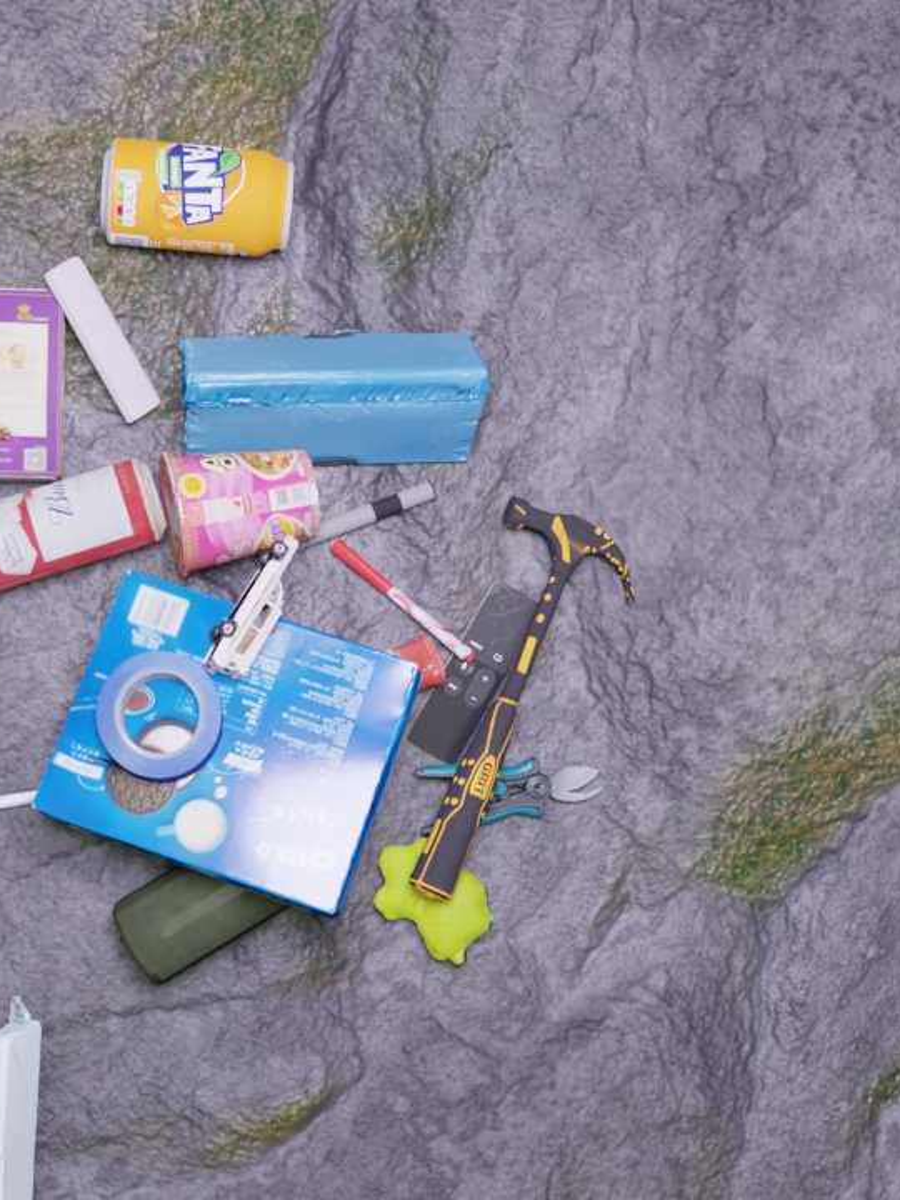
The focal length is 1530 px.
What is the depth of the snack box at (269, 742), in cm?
113.2
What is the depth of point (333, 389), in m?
1.140
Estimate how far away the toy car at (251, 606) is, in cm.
111.7
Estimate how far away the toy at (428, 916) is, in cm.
119.2
